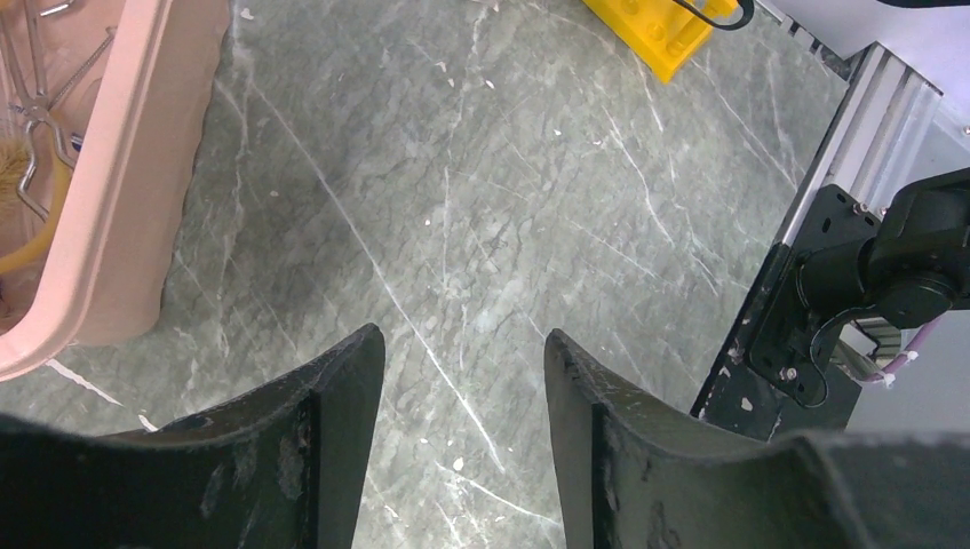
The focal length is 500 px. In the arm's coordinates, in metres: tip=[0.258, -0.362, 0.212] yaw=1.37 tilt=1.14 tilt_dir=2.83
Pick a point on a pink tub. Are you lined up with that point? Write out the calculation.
Pink tub: pixel (82, 297)
Where the gripper would land if lowered straight down: (407, 370)
Gap right in the picture: about -0.134 m
Gap up in the picture: about 0.016 m
Picture right, in the arm's axes = (cos(yaw), sin(yaw)) = (cos(1.37), sin(1.37)) = (0.199, 0.980)
Picture up, in the arm's axes = (-sin(yaw), cos(yaw)) = (-0.980, 0.199)
Move = gap right * picture right + gap up * picture up = -0.134 * (0.199, 0.980) + 0.016 * (-0.980, 0.199) = (-0.042, -0.128) m
New position = tip + move = (0.258, -0.362) + (-0.042, -0.128) = (0.216, -0.490) m
Length of the move = sqrt((-0.042)^2 + (-0.128)^2) = 0.135 m
Lined up (within 0.02 m)? 0.135 >= 0.02, so no
